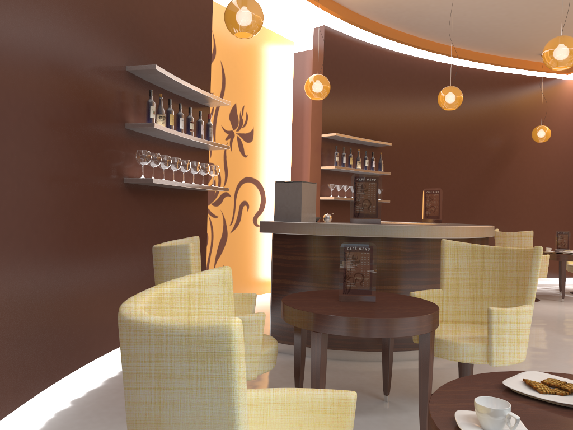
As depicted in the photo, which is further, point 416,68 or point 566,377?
point 416,68

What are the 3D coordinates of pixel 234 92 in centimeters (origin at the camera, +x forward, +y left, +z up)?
(656, 68, 162)

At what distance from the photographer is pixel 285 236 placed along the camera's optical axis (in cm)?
411

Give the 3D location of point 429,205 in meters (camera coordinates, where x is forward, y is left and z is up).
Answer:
(5.99, -1.73, 0.12)

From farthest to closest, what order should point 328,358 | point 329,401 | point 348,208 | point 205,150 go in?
point 348,208
point 205,150
point 328,358
point 329,401

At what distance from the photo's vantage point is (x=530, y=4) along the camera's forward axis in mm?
6543

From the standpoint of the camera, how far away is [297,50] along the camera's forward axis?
822 centimetres

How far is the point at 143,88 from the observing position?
4088 mm

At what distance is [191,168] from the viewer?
15.1 ft

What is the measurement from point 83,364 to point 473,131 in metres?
7.52

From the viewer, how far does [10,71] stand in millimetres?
2487

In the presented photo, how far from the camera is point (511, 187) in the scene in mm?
8978

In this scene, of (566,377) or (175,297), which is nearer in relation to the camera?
(175,297)

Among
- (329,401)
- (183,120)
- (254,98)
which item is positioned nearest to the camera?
(329,401)

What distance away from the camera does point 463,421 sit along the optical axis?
3.77 ft

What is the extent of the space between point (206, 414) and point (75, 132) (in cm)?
289

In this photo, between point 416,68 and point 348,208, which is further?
point 416,68

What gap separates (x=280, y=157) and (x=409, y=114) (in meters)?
2.34

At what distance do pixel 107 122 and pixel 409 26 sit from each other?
5374mm

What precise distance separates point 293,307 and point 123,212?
1.87m

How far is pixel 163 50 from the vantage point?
172 inches

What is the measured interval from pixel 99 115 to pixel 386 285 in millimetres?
2498

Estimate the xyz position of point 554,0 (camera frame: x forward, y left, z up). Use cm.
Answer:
(639, -345, 276)
